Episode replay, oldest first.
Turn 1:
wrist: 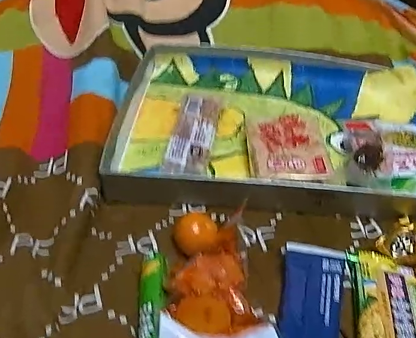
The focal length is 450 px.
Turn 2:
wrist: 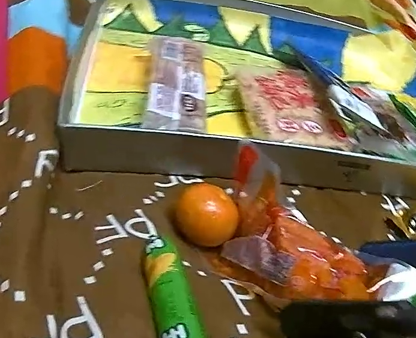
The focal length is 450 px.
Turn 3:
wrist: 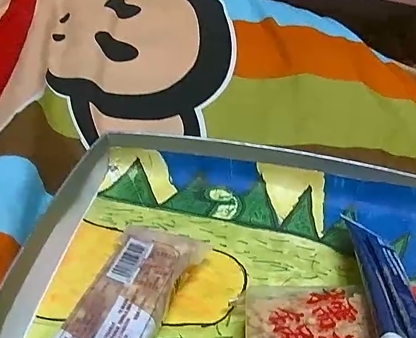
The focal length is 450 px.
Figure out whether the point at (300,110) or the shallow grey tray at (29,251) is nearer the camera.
the shallow grey tray at (29,251)
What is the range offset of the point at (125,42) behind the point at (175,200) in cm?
about 9.8 centimetres
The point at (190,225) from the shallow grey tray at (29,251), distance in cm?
about 11.5 centimetres
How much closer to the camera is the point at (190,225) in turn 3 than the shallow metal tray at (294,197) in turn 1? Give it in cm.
5.8 centimetres
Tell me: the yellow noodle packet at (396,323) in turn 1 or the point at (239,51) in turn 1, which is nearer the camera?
the yellow noodle packet at (396,323) in turn 1
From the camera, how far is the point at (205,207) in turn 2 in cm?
about 22.5 centimetres
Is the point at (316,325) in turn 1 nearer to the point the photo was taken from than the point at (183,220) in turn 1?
yes
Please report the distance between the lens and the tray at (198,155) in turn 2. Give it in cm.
about 26.9 centimetres
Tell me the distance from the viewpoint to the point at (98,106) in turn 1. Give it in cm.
about 43.7 centimetres
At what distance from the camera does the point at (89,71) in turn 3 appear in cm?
about 39.8 centimetres
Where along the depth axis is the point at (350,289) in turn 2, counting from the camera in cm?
about 18.5 centimetres
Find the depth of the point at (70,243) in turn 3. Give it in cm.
about 27.6 centimetres
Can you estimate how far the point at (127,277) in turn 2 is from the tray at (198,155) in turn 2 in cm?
about 10.2 centimetres
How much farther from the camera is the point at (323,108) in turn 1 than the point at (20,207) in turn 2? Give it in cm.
31.8 centimetres
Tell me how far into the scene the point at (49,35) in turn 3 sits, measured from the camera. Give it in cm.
about 41.6 centimetres
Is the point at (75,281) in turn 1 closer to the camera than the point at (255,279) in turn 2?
no
